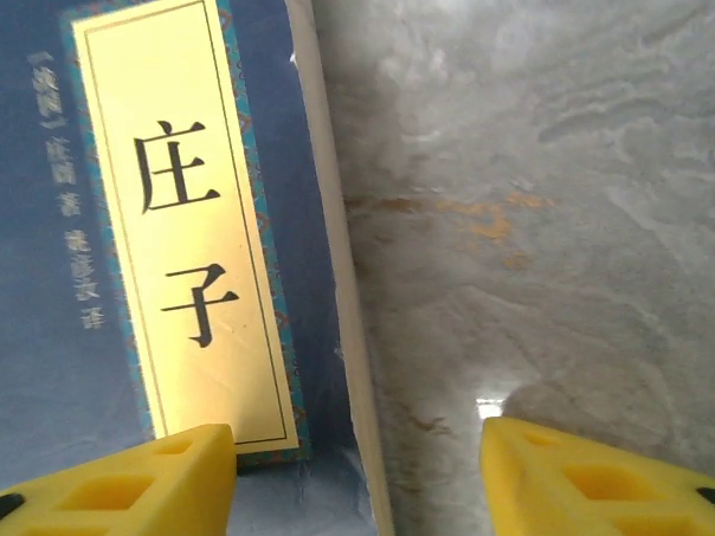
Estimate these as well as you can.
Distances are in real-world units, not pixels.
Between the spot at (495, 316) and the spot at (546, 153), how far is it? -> roughly 3.2 centimeters
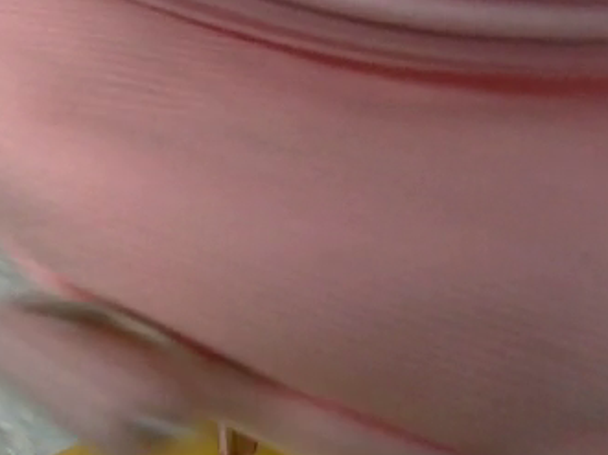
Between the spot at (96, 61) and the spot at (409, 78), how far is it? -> roughly 5.6 centimeters
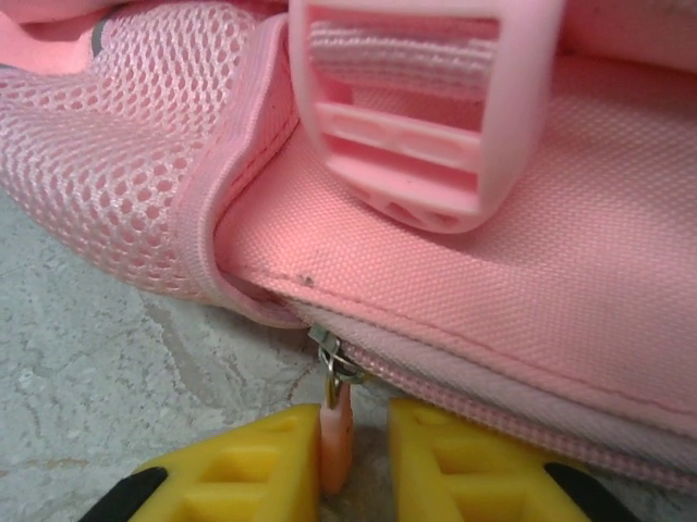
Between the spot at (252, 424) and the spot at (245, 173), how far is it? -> roughly 4.6 centimeters
